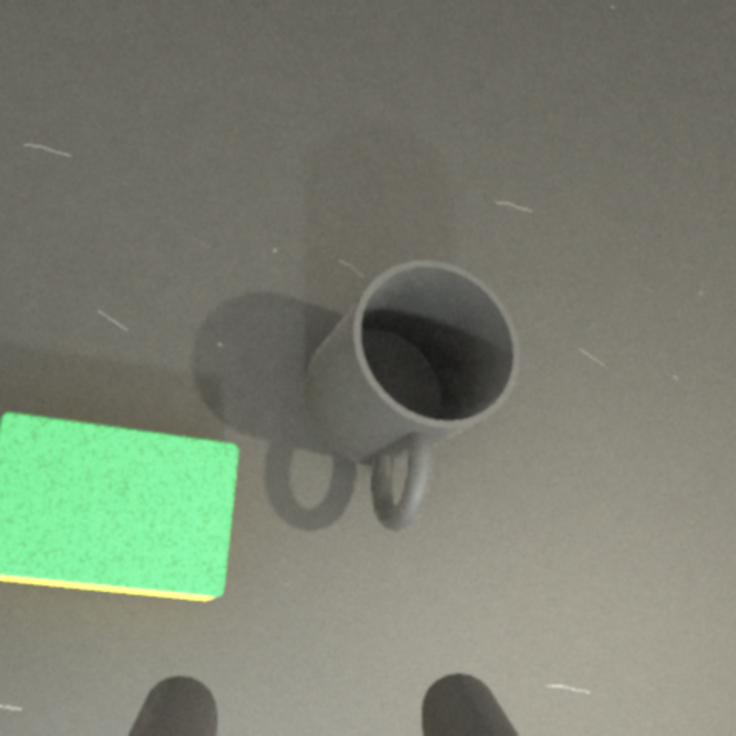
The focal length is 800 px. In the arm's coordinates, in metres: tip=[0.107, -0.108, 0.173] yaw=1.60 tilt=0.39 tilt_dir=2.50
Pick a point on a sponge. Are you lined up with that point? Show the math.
Sponge: pixel (106, 508)
Going straight down, the gripper lands at: (181, 670)
Gap right in the image ~ -0.035 m
Gap up in the image ~ 0.063 m
Image right, in the arm's axes = (cos(yaw), sin(yaw)) = (cos(1.60), sin(1.60)) = (-0.029, 1.000)
Image up, in the arm's axes = (-sin(yaw), cos(yaw)) = (-1.000, -0.029)
Move = gap right * image right + gap up * image up = -0.035 * (-0.029, 1.000) + 0.063 * (-1.000, -0.029) = (-0.062, -0.037) m
Target = tip + move = (0.107, -0.108) + (-0.062, -0.037) = (0.045, -0.145) m
Distance to move = sqrt((-0.062)**2 + (-0.037)**2) = 0.072 m
Lined up (within 0.02 m)? 0.072 >= 0.02, so no
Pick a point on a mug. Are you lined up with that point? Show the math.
Mug: pixel (422, 365)
Going straight down, the gripper lands at: (181, 670)
Gap right in the image ~ 0.117 m
Gap up in the image ~ 0.144 m
Image right, in the arm's axes = (cos(yaw), sin(yaw)) = (cos(1.60), sin(1.60)) = (-0.029, 1.000)
Image up, in the arm's axes = (-sin(yaw), cos(yaw)) = (-1.000, -0.029)
Move = gap right * image right + gap up * image up = 0.117 * (-0.029, 1.000) + 0.144 * (-1.000, -0.029) = (-0.147, 0.113) m
Target = tip + move = (0.107, -0.108) + (-0.147, 0.113) = (-0.040, 0.005) m
Distance to move = sqrt((-0.147)**2 + 0.113**2) = 0.185 m
Lined up (within 0.02 m)? 0.185 >= 0.02, so no
